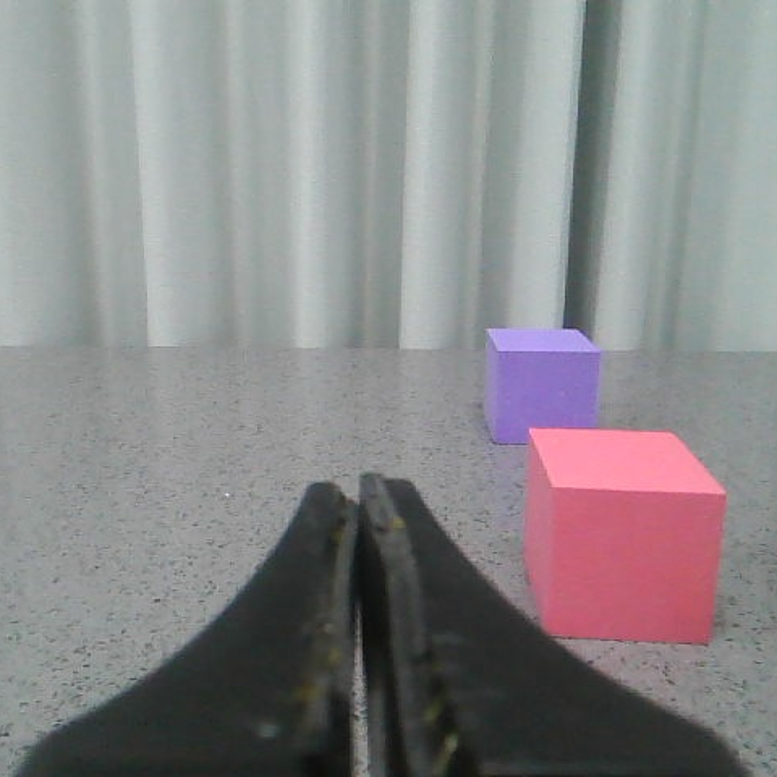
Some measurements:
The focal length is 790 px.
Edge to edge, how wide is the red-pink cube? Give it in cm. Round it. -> 8
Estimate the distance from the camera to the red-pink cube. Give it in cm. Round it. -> 29
